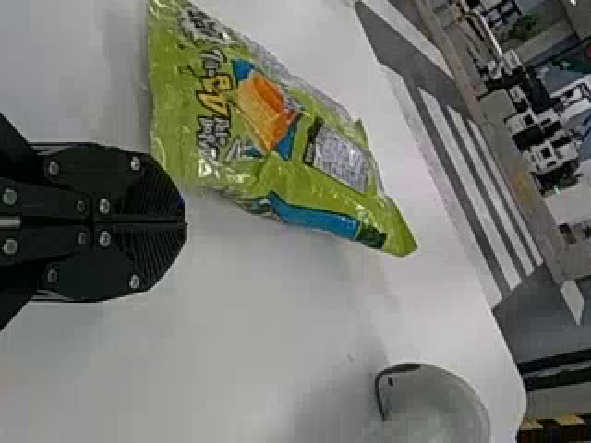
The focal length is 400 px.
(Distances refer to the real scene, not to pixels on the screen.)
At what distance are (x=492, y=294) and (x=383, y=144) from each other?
303.9 cm

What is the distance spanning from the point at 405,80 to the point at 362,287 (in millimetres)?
3935

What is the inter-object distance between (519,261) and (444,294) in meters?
4.511

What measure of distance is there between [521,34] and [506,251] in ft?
38.663

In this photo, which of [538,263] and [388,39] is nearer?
[388,39]

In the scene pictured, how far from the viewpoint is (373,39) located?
3629mm

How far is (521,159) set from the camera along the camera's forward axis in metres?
7.128

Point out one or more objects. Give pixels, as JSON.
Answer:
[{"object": "green bag", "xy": [268, 130]}]

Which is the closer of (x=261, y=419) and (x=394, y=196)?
(x=261, y=419)

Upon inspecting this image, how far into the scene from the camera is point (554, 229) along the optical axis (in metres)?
6.339

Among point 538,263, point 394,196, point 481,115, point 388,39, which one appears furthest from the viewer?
point 481,115

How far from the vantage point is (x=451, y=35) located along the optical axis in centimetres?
695.8

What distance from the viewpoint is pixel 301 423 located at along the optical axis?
245 millimetres

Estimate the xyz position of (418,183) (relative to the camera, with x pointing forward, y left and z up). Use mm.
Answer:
(576, -179, 55)

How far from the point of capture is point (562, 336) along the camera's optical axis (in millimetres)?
4374

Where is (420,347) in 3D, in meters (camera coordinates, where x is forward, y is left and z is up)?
(0.385, -0.121, -0.123)

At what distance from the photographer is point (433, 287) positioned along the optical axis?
0.463 metres

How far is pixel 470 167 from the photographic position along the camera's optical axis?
4.404 metres
